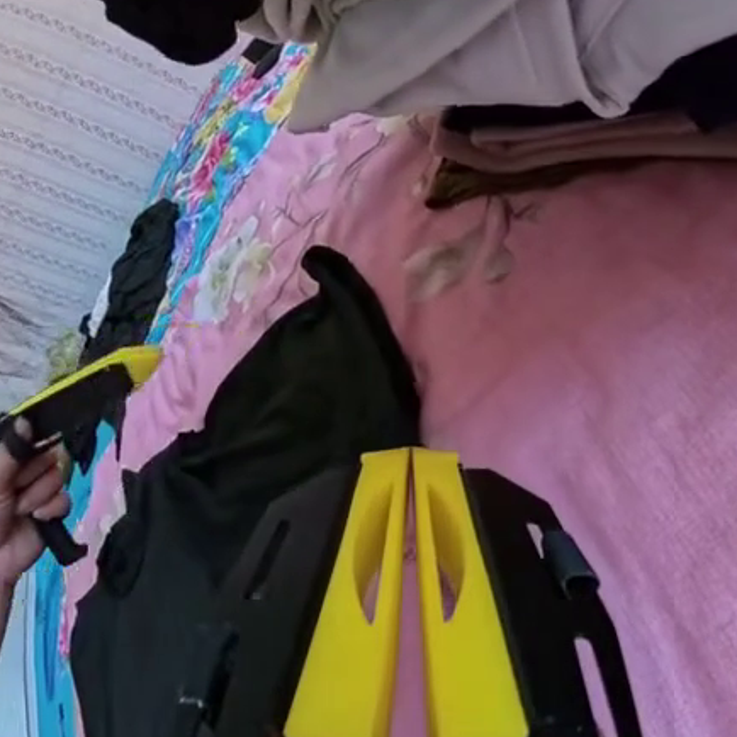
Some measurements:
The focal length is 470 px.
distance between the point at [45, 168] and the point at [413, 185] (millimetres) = 1682
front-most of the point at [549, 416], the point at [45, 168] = point at [549, 416]
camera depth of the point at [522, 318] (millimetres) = 195
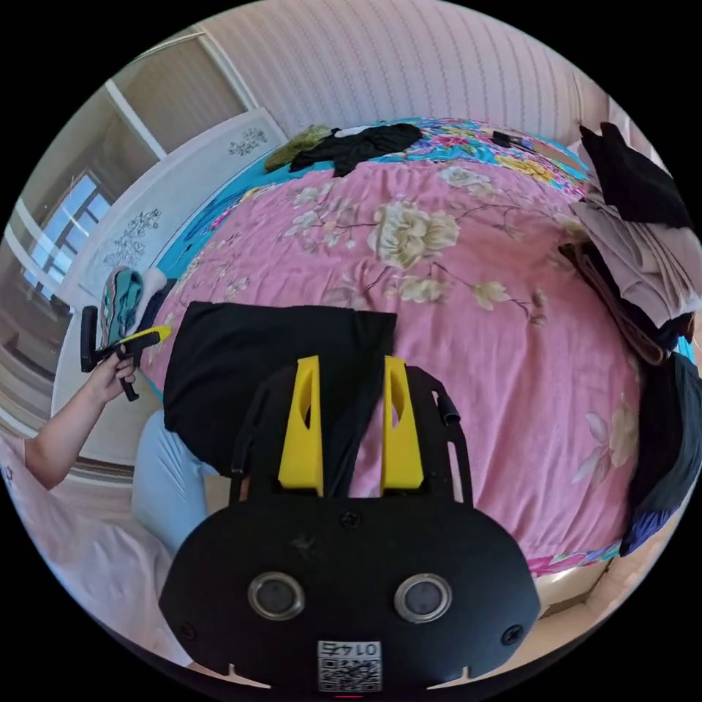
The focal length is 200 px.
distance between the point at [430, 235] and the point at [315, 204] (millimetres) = 332
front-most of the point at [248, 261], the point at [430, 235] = point at [430, 235]
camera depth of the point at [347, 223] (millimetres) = 368
